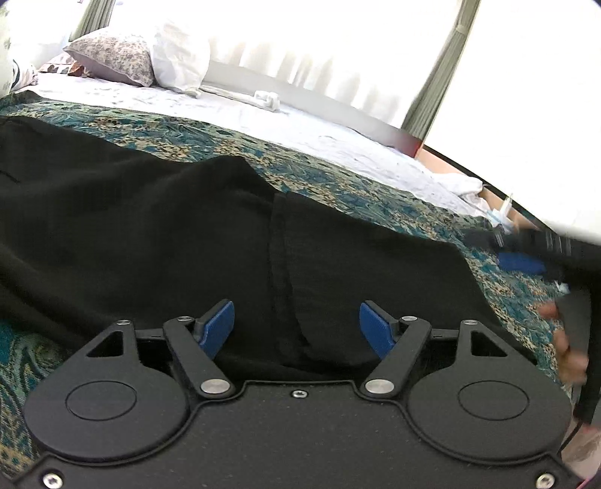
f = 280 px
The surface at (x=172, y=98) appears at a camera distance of 72 cm.
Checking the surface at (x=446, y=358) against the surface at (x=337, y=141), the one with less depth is the surface at (x=446, y=358).
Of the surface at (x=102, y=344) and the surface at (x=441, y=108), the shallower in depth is the surface at (x=102, y=344).
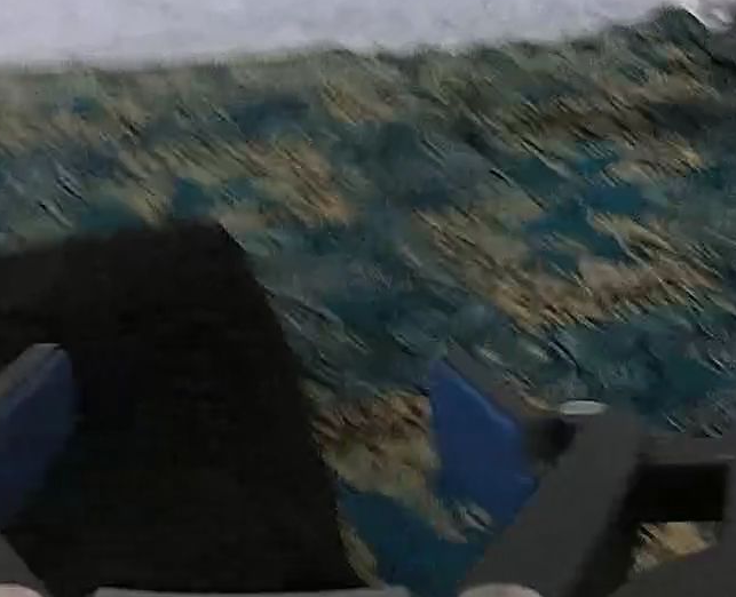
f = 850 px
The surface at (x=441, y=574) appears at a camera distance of 21 cm.
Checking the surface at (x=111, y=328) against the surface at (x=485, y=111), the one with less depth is the surface at (x=111, y=328).
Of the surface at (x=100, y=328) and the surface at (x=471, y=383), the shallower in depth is the surface at (x=471, y=383).
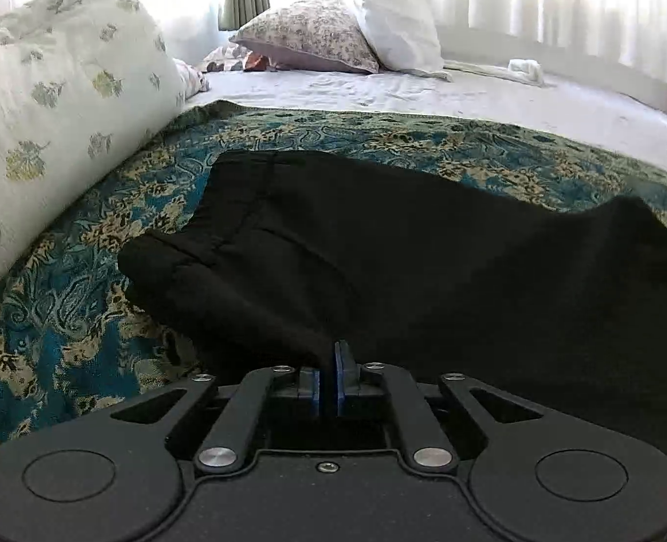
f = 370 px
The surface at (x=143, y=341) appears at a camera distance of 18 cm.
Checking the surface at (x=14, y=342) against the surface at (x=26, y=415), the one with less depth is the surface at (x=26, y=415).
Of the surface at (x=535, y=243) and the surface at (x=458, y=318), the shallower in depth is the surface at (x=458, y=318).
